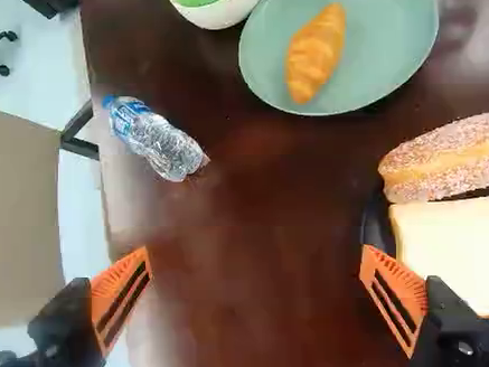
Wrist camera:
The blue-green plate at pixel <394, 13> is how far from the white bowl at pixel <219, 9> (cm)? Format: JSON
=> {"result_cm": 23.6}
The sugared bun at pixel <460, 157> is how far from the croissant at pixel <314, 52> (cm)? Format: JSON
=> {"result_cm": 20.3}
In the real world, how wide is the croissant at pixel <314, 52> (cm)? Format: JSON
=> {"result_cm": 6.6}
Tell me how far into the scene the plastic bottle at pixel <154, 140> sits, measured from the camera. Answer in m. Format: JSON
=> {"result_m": 0.341}
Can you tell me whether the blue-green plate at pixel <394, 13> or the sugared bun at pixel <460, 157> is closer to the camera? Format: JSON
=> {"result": "sugared bun"}
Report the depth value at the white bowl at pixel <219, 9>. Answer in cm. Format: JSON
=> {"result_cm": 38.0}
